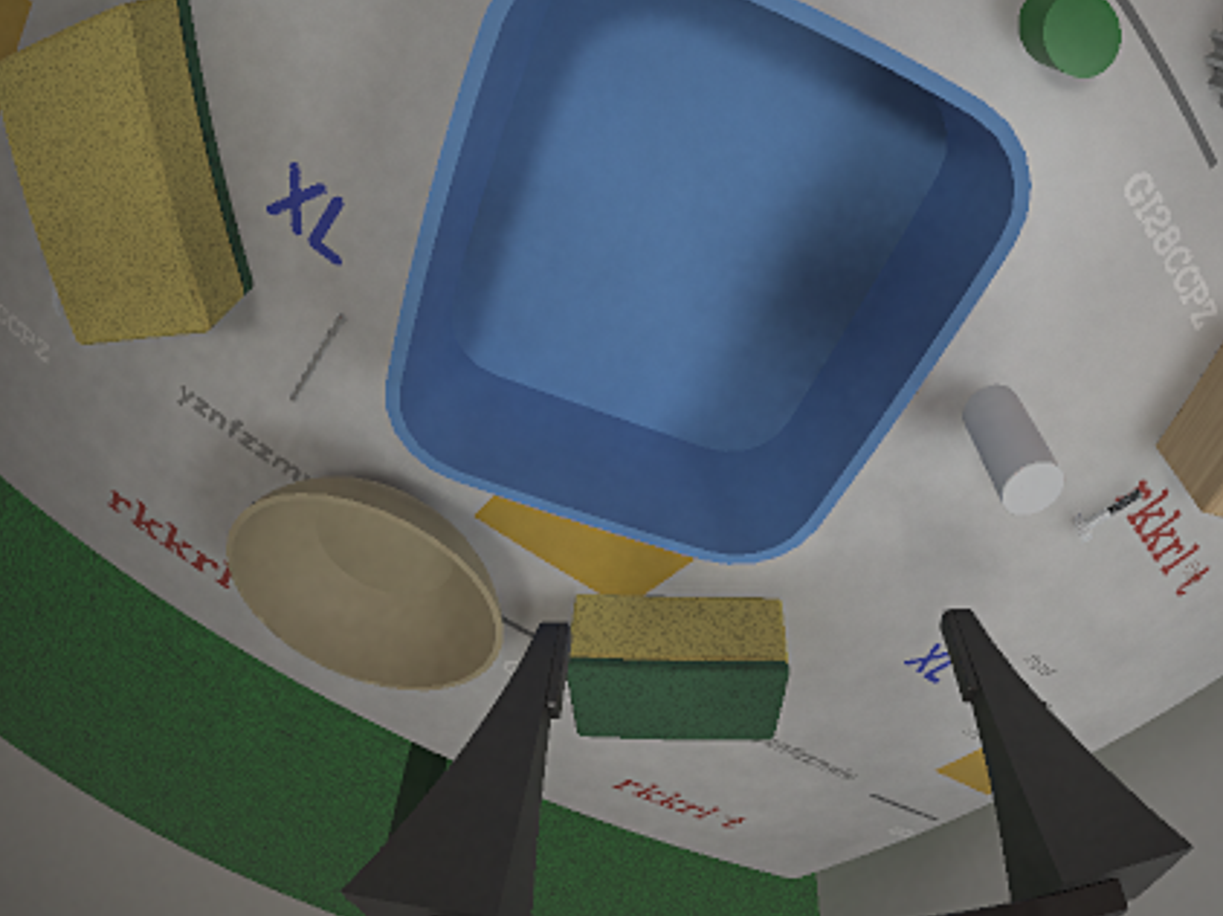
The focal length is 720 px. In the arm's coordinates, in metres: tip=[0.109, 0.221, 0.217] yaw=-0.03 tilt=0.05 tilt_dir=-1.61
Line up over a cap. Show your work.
Cap: pixel (1070, 30)
Going straight down, the gripper lands at: (732, 325)
Offset right in the picture ≈ 0.091 m
Offset up in the picture ≈ 0.100 m
Picture right, in the arm's axes = (cos(yaw), sin(yaw)) = (cos(-0.03), sin(-0.03)) = (1.000, -0.030)
Picture up, in the arm's axes = (-sin(yaw), cos(yaw)) = (0.030, 1.000)
Move = offset right × picture right + offset up × picture up = 0.091 × (1.000, -0.030) + 0.100 × (0.030, 1.000) = (0.094, 0.097) m
Target = tip + move = (0.109, 0.221) + (0.094, 0.097) = (0.203, 0.318) m
Distance to move = √(0.094² + 0.097²) = 0.135 m
Already lined up (within 0.02 m)? 0.135 ≥ 0.02, so no
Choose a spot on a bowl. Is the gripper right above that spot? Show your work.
Bowl: pixel (366, 584)
Going straight down, the gripper lands at: (732, 325)
Offset right in the picture ≈ -0.164 m
Offset up in the picture ≈ -0.125 m
Picture right, in the arm's axes = (cos(yaw), sin(yaw)) = (cos(-0.03), sin(-0.03)) = (1.000, -0.030)
Picture up, in the arm's axes = (-sin(yaw), cos(yaw)) = (0.030, 1.000)
Move = offset right × picture right + offset up × picture up = -0.164 × (1.000, -0.030) + (-0.125) × (0.030, 1.000) = (-0.168, -0.120) m
Target = tip + move = (0.109, 0.221) + (-0.168, -0.120) = (-0.059, 0.101) m
Distance to move = √((-0.168)² + (-0.120)²) = 0.206 m
Lined up (within 0.02 m)? 0.206 ≥ 0.02, so no
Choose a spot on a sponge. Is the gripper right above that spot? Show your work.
Sponge: pixel (676, 668)
Going straight down, the gripper lands at: (732, 325)
Offset right in the picture ≈ -0.022 m
Offset up in the picture ≈ -0.132 m
Picture right, in the arm's axes = (cos(yaw), sin(yaw)) = (cos(-0.03), sin(-0.03)) = (1.000, -0.030)
Picture up, in the arm's axes = (-sin(yaw), cos(yaw)) = (0.030, 1.000)
Move = offset right × picture right + offset up × picture up = -0.022 × (1.000, -0.030) + (-0.132) × (0.030, 1.000) = (-0.026, -0.131) m
Target = tip + move = (0.109, 0.221) + (-0.026, -0.131) = (0.083, 0.090) m
Distance to move = √((-0.026)² + (-0.131)²) = 0.134 m
Lined up (within 0.02 m)? 0.134 ≥ 0.02, so no
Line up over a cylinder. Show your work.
Cylinder: pixel (1012, 450)
Going straight down, the gripper lands at: (732, 325)
Offset right in the picture ≈ 0.089 m
Offset up in the picture ≈ -0.028 m
Picture right, in the arm's axes = (cos(yaw), sin(yaw)) = (cos(-0.03), sin(-0.03)) = (1.000, -0.030)
Picture up, in the arm's axes = (-sin(yaw), cos(yaw)) = (0.030, 1.000)
Move = offset right × picture right + offset up × picture up = 0.089 × (1.000, -0.030) + (-0.028) × (0.030, 1.000) = (0.088, -0.031) m
Target = tip + move = (0.109, 0.221) + (0.088, -0.031) = (0.197, 0.190) m
Distance to move = √(0.088² + (-0.031)²) = 0.093 m
Already lined up (within 0.02 m)? 0.093 ≥ 0.02, so no
